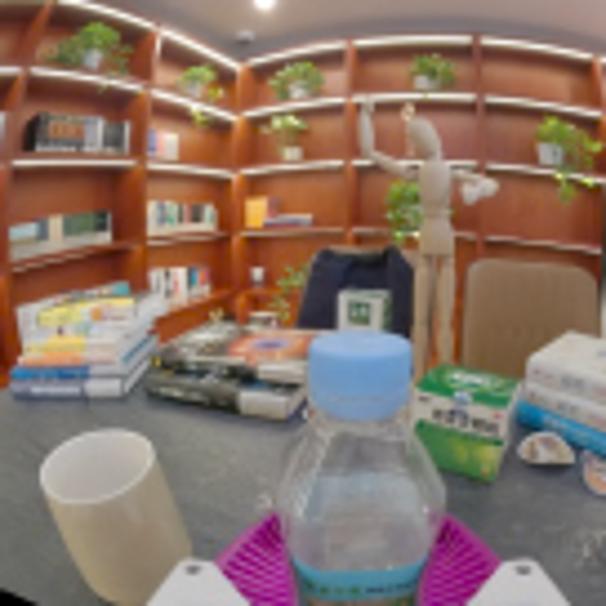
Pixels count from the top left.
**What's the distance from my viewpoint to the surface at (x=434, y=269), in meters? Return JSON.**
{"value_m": 0.396}

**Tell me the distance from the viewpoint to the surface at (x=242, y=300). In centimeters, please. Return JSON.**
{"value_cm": 272.0}

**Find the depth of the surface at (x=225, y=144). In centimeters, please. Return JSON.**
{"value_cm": 268.4}

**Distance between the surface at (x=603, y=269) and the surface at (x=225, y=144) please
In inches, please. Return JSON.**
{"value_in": 99.4}

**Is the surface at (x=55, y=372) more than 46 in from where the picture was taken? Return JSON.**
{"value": false}

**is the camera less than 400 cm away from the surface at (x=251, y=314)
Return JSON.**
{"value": true}

